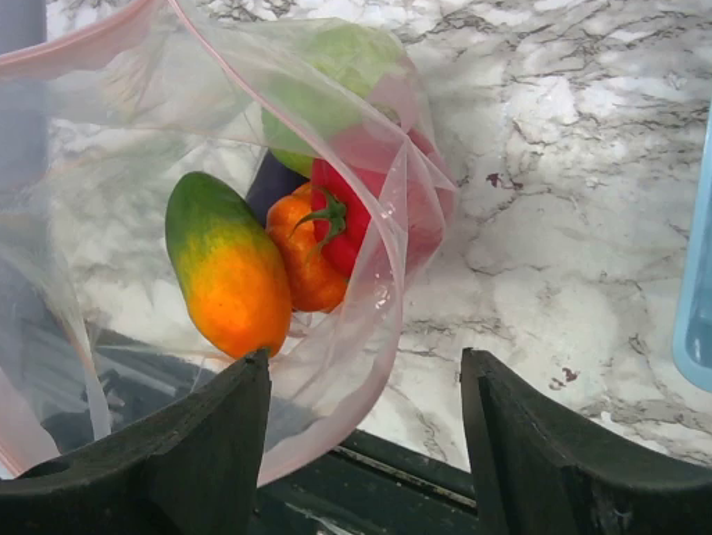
Input: From this vantage point, how far off is pixel (462, 203)? In m, please.
Output: The camera sees pixel (462, 203) at a depth of 0.370 m.
Input: Pick the farther one: pixel (27, 131) or pixel (192, 375).
Output: In this photo, of pixel (27, 131) and pixel (192, 375), the more distant one is pixel (27, 131).
Input: For pixel (630, 336) and pixel (243, 417), how much farther from the camera is the first? In m, please.
Output: From the camera, pixel (630, 336) is more distant than pixel (243, 417) by 0.201 m.
Input: Is pixel (172, 318) at a shallower depth than pixel (594, 446)?
Output: No
